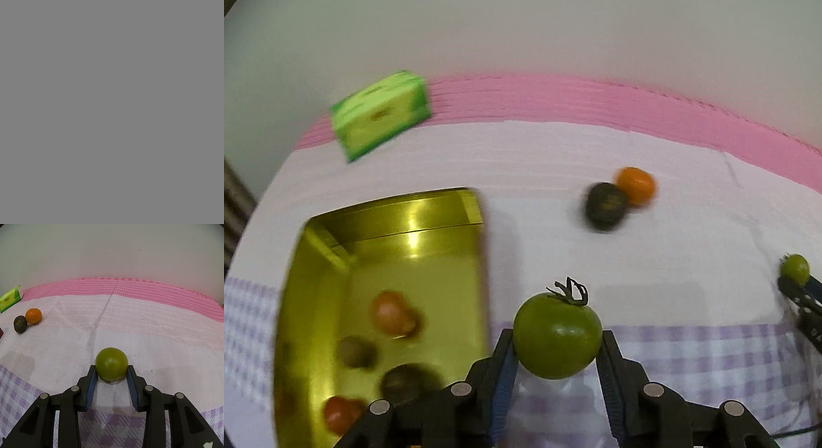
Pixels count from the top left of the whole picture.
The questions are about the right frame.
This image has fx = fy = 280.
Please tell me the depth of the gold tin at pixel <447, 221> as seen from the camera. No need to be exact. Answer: ~21 centimeters
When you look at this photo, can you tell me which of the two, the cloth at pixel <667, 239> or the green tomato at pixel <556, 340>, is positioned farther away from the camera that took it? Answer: the cloth
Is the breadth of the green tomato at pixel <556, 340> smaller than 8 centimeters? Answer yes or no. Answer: yes
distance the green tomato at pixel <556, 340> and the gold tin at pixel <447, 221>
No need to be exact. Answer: ~16 centimeters
